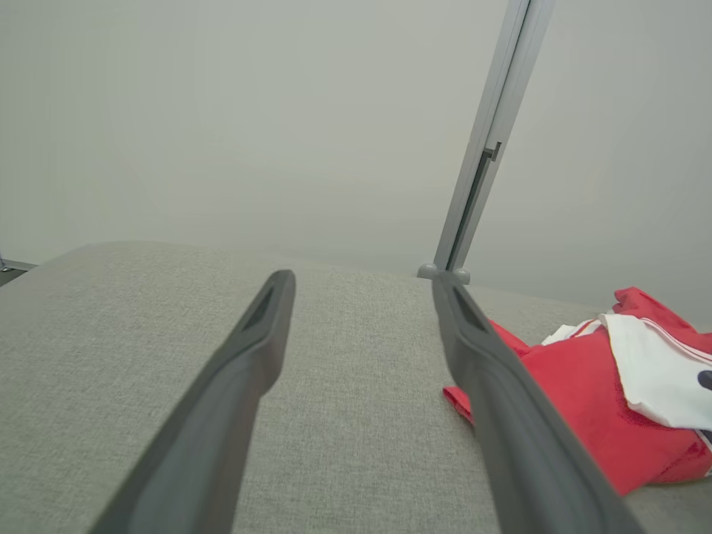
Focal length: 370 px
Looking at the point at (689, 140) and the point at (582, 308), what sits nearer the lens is the point at (582, 308).
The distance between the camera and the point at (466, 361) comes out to 0.08 m.
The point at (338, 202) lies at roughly 0.71 m from the camera.
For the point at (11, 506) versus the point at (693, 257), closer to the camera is the point at (11, 506).
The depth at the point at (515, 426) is 0.06 m.
